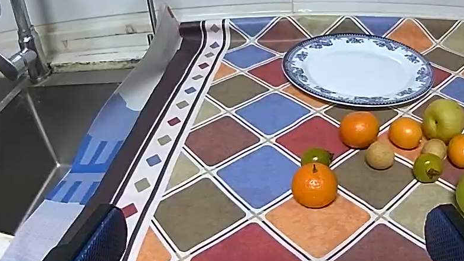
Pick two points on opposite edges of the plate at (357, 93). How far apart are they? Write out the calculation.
Physical size ~ 21.6 cm
Opposite edges: (282, 70), (432, 73)
Apparent size = sqrt((432 - 282)**2 + (73 - 70)**2) = 150 px
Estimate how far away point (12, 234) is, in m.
0.293
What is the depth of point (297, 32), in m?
0.609
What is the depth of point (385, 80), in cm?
49.1
